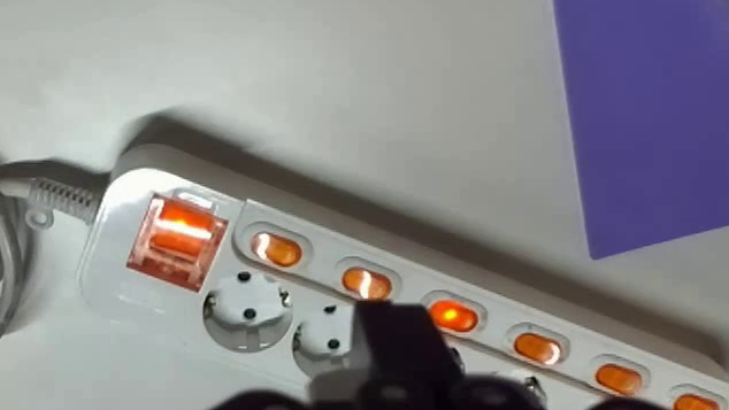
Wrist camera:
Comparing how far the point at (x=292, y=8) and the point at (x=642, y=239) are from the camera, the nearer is the point at (x=292, y=8).
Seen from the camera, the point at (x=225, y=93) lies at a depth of 36.5cm.
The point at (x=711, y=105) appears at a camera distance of 40.1cm.
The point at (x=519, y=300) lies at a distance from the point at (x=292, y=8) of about 15.9cm.
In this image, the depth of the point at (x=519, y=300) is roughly 38.1cm.
